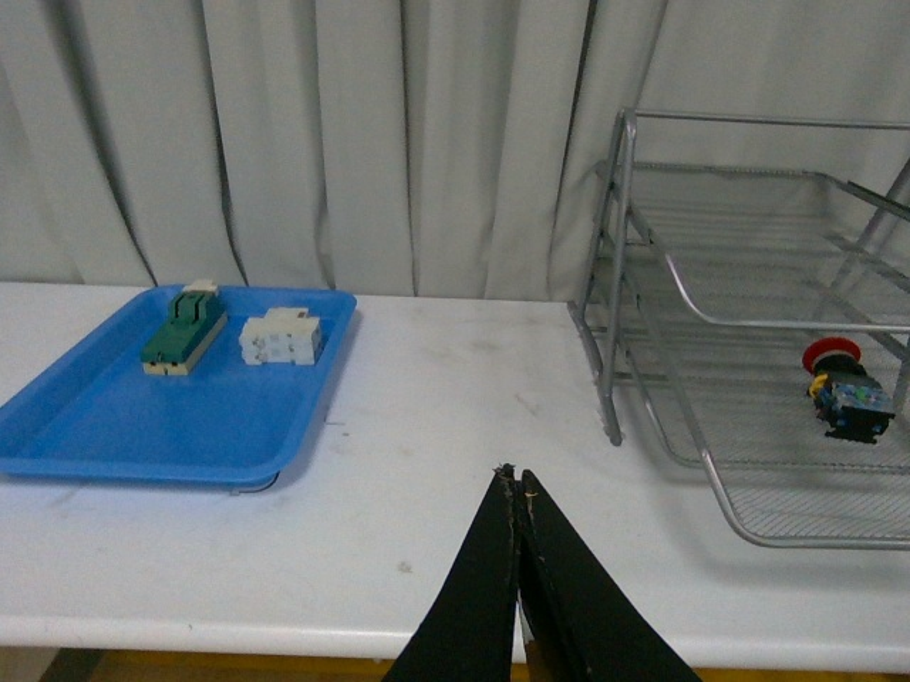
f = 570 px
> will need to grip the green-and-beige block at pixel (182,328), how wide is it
My estimate is 5.7 centimetres.
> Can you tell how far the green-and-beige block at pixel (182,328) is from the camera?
The green-and-beige block at pixel (182,328) sits about 61.0 centimetres away.
